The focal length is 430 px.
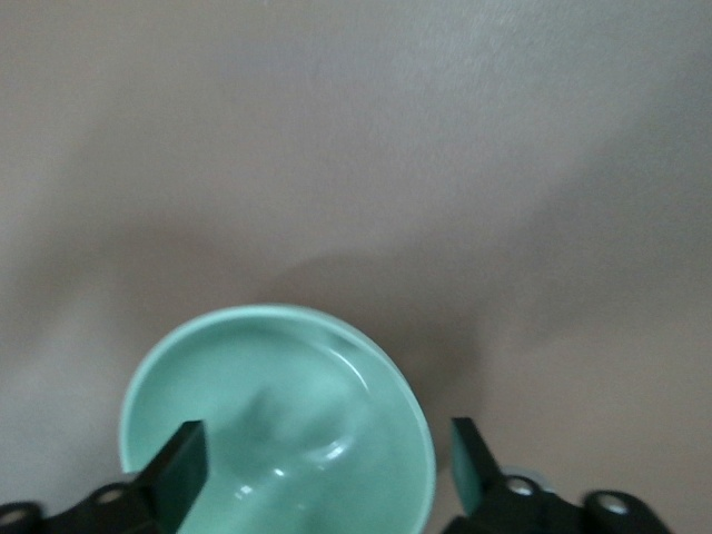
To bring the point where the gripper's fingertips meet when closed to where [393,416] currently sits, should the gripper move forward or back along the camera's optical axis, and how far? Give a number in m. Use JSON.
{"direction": "forward", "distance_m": 0.032}

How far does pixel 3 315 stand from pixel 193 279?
0.12 metres

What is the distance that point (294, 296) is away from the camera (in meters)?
0.22

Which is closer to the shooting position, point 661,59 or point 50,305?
point 661,59

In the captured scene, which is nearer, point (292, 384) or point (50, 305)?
point (292, 384)

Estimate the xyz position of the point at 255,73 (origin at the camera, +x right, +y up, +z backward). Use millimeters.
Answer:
(-49, 92, -202)

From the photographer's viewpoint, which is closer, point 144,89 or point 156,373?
point 156,373

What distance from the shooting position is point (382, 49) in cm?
19.3

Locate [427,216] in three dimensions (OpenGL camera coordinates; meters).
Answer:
(0.032, 0.025, -0.203)

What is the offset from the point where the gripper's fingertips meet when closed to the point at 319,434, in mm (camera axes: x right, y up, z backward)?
(-8, -21, -45)

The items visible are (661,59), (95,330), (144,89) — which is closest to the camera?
(661,59)

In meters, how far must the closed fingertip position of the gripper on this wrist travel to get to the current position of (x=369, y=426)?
0.04

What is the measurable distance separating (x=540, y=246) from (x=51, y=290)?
0.25m

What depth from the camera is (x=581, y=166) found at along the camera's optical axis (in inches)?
7.53

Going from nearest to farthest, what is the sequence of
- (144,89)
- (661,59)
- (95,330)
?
(661,59), (144,89), (95,330)

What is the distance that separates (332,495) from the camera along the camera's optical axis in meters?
0.20

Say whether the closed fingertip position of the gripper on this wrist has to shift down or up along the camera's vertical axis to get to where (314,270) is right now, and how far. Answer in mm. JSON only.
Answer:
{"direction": "up", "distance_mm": 59}

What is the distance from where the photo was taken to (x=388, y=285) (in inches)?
8.27

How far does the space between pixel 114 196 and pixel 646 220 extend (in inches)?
10.12

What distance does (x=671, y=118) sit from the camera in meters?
0.18

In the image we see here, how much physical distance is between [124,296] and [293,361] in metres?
0.10

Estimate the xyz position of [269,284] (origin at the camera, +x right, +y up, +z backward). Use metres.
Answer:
(-0.045, -0.008, -0.217)

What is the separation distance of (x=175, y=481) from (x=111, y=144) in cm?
17.0

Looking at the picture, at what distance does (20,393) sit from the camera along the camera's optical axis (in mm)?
244

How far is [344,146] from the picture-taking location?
0.20m

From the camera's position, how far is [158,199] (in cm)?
21.7

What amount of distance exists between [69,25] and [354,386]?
222mm
